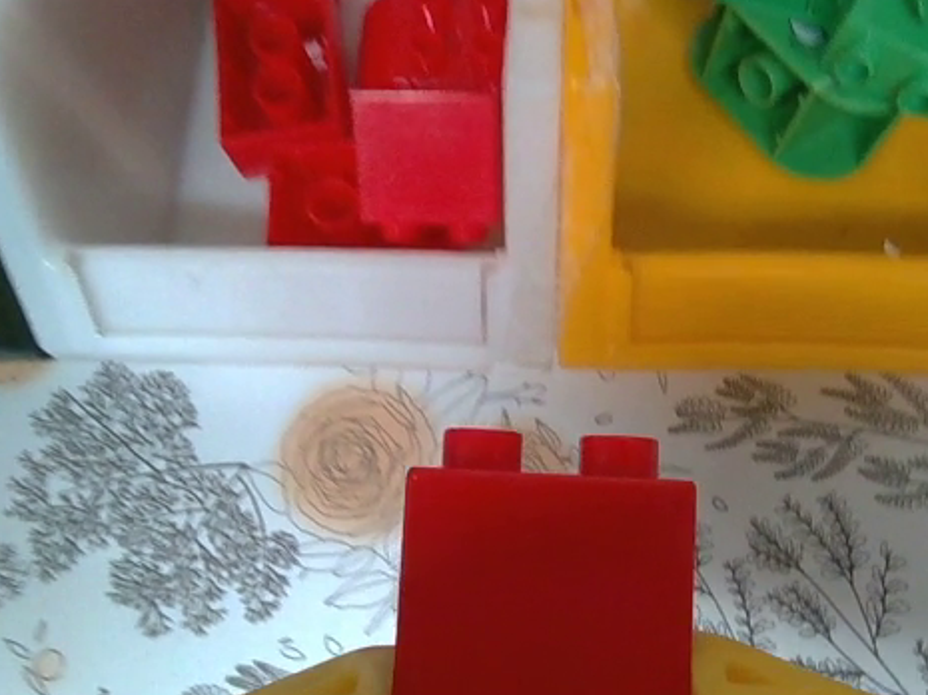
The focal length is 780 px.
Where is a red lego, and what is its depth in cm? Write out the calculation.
Pixel: (545, 606)
Opposite edges: (398, 629), (691, 644)
Size in pixels = sqrt((691 - 398)**2 + (644 - 629)**2) = 293 px
True size ~ 3.1 cm
Depth = focal length * true size / size in pixels = 780 * 3.1 / 293 = 8.3 cm
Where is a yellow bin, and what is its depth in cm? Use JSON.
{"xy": [697, 260], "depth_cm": 16.5}
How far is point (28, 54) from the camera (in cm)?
15.8
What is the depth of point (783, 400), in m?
0.20
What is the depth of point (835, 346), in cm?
17.1
